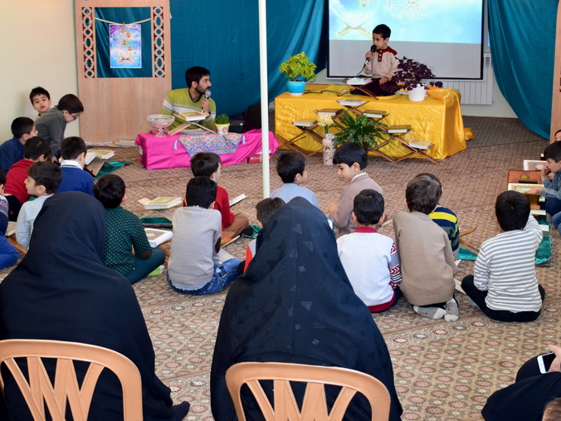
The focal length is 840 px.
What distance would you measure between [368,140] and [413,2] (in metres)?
2.83

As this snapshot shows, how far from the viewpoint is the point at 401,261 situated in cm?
444

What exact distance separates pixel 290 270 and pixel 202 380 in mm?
1592

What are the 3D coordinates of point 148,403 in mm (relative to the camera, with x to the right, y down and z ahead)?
(-426, 624, 2706)

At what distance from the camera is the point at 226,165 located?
795cm

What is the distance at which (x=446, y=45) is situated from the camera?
994cm

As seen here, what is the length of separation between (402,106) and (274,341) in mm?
5927

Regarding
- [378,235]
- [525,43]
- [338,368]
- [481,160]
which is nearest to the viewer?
[338,368]

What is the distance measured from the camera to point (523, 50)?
9504mm

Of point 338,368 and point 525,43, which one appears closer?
point 338,368

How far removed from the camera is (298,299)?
235cm

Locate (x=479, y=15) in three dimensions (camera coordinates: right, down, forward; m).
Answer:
(2.30, -2.25, 9.68)

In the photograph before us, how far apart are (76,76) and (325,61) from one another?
3170 millimetres

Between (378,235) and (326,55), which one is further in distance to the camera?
(326,55)

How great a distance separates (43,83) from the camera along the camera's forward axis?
332 inches

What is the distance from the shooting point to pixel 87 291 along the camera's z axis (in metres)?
2.63

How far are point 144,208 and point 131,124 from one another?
9.24 ft

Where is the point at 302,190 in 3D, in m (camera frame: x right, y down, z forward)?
(0.13, -0.12, 4.97)

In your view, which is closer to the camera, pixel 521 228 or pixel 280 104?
pixel 521 228

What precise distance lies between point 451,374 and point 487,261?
0.71 meters

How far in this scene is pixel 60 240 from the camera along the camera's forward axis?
262 cm

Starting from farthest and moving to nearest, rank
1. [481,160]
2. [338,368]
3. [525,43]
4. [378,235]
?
[525,43], [481,160], [378,235], [338,368]

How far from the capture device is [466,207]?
6.45 meters
